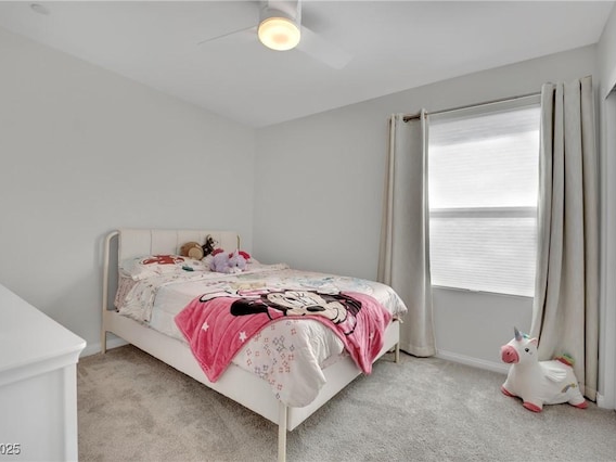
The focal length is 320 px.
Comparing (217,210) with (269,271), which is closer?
(269,271)

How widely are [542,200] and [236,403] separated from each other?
2.61 m

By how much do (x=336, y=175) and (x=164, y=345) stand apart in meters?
2.41

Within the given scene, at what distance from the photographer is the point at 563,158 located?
7.56ft

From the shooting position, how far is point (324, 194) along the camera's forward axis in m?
3.72

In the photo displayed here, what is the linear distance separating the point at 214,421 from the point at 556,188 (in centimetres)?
279

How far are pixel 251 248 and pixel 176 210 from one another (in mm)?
1255

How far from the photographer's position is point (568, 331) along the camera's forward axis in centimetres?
228

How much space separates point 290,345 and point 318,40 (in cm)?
177

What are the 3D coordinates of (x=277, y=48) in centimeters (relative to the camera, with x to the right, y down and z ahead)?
(-19, -112, 194)

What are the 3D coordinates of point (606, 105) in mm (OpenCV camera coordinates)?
(1985, -831, 2129)

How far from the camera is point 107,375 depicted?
2386 mm

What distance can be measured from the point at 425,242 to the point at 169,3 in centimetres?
264

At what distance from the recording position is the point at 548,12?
205 centimetres

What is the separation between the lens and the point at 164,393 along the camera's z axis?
7.07ft

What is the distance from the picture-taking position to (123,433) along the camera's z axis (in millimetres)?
1737

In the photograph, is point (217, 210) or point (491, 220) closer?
point (491, 220)

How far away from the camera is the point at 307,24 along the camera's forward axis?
222 cm

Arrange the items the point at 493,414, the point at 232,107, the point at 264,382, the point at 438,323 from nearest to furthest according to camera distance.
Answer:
the point at 264,382
the point at 493,414
the point at 438,323
the point at 232,107

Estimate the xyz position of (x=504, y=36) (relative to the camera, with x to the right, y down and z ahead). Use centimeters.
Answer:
(141, -140, 230)

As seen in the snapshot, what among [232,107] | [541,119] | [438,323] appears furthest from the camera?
[232,107]

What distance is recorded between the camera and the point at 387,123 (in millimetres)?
3166

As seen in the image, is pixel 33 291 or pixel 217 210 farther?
pixel 217 210
